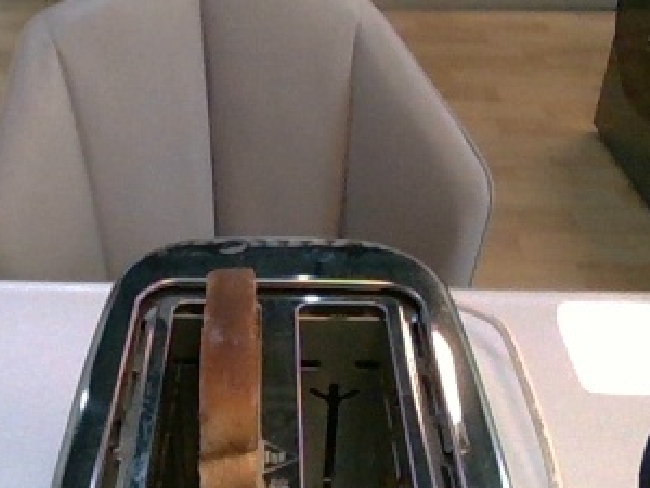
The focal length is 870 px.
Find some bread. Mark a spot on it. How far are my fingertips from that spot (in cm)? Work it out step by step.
Where the fingertips would meet: at (282, 446), depth ≈ 10.0 cm
Bread: at (230, 335), depth ≈ 29.9 cm
Forward = object depth - fingertip depth = 29.9 - 10.0 = 19.9 cm
Right of the fingertips ≈ -0.2 cm
Down from the fingertips ≈ 0.6 cm
Total distance = √(forward² + right² + down²) = √(19.9² + (-0.2)² + 0.6²) = 19.9 cm
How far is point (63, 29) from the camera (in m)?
0.835
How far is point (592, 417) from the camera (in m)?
0.581
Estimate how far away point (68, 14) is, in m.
0.842
